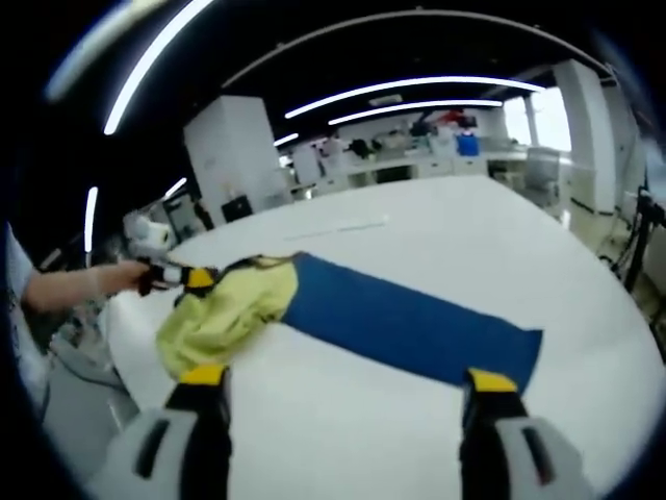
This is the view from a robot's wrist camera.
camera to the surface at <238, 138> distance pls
The camera is 2.383 metres from the surface at <238, 138>.
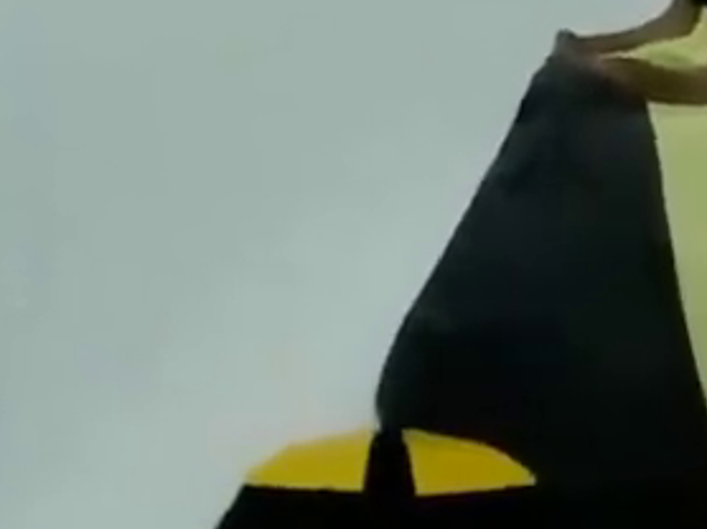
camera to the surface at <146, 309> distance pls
The camera is 0.149 metres from the surface at <146, 309>.
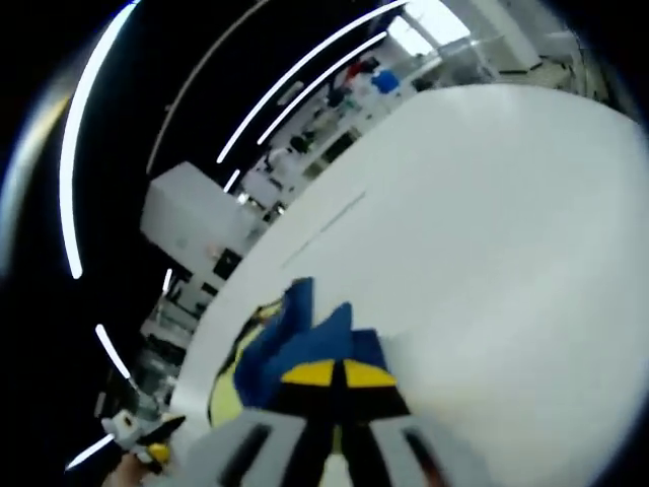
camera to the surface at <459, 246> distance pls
The camera is 0.170 metres from the surface at <459, 246>.
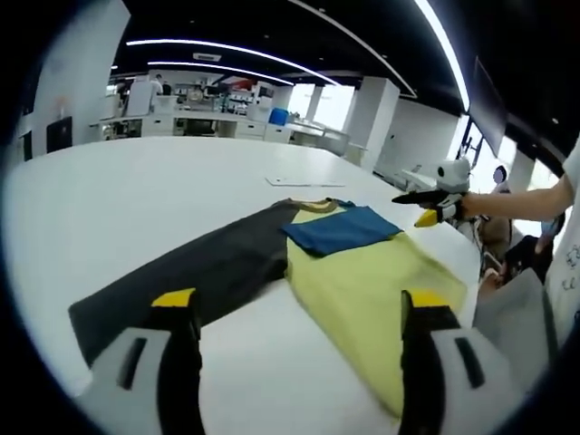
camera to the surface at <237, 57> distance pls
The camera is 4.442 metres from the surface at <237, 57>.
